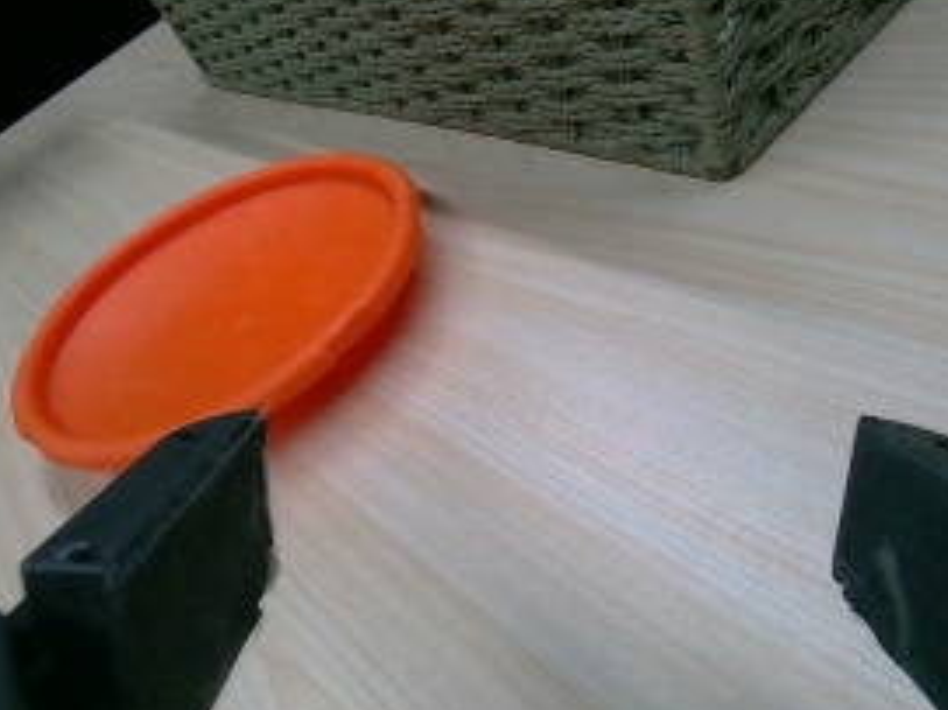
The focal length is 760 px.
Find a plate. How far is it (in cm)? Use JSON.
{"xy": [215, 299], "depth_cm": 27.8}
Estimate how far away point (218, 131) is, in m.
0.415
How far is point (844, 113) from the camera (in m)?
0.223
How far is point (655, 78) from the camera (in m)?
0.213
